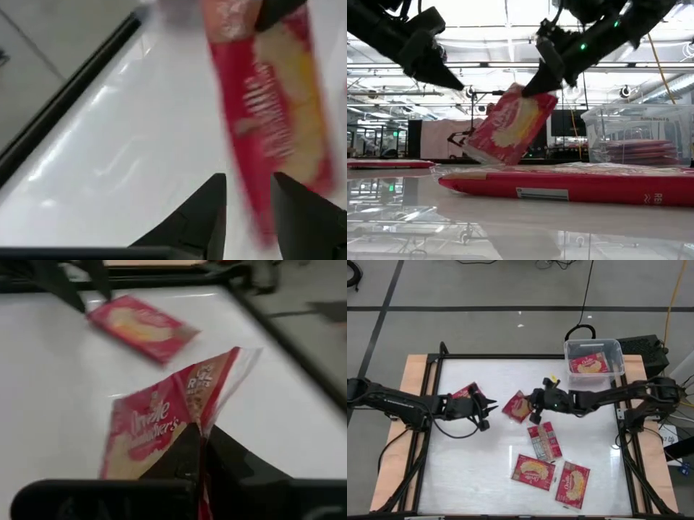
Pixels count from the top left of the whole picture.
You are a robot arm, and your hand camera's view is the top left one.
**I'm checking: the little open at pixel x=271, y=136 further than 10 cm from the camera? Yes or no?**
yes

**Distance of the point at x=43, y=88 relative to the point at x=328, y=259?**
242.4 cm

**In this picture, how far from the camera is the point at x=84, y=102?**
41.6 cm

